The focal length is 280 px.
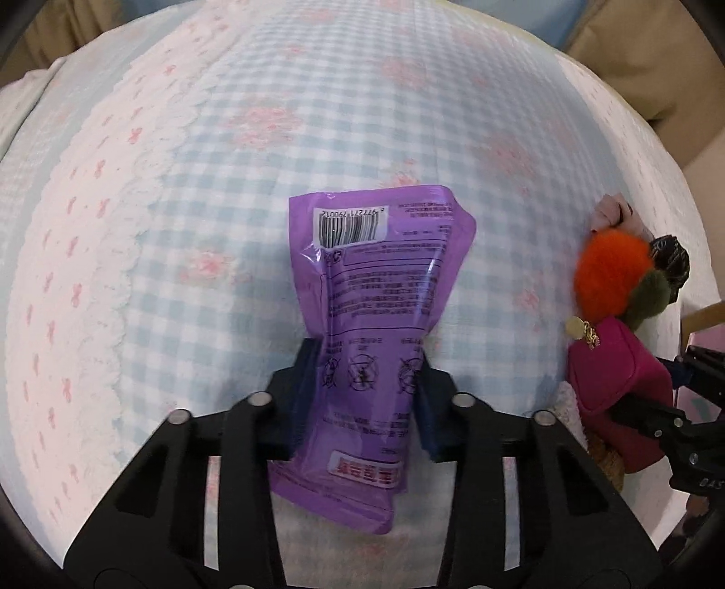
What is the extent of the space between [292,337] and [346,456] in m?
0.05

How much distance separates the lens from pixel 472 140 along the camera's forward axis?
0.440 feet

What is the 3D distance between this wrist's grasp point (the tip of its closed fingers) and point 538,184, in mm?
140

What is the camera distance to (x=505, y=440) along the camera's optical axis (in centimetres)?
6.1

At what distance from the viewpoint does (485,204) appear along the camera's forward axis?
0.12m

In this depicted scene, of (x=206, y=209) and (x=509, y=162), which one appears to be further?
(x=509, y=162)

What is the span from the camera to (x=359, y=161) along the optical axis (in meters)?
0.12

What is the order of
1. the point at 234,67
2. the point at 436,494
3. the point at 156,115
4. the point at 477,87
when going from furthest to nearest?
the point at 477,87 → the point at 234,67 → the point at 156,115 → the point at 436,494

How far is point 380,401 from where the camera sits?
9.0 centimetres

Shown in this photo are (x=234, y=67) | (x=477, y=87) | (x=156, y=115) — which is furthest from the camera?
(x=477, y=87)

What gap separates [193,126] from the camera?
0.361 feet

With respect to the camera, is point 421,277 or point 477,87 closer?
point 421,277

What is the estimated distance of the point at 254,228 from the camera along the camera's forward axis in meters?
0.10

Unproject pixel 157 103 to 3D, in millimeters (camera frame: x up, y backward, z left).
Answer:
(113, -112, 129)

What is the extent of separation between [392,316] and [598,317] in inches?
4.92

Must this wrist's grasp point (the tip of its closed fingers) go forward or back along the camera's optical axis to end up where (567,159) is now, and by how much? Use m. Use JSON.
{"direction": "forward", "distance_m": 0.023}

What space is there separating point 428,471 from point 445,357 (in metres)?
0.05

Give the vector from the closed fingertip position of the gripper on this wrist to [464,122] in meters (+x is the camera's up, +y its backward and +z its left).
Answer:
(0.130, -0.008, -0.062)

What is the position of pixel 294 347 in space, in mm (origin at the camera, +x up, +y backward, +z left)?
(-22, -90, 22)

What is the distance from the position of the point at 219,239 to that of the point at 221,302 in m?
0.03

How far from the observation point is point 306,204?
0.11 metres

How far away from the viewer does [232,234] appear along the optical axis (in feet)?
0.32

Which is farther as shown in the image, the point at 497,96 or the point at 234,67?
the point at 497,96

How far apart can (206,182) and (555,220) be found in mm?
180

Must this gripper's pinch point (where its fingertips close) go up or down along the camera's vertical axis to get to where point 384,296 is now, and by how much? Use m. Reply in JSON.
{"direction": "up", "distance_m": 0.030}

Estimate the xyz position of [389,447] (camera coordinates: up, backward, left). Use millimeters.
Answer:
(-58, -85, -10)

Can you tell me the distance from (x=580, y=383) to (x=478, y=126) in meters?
0.16
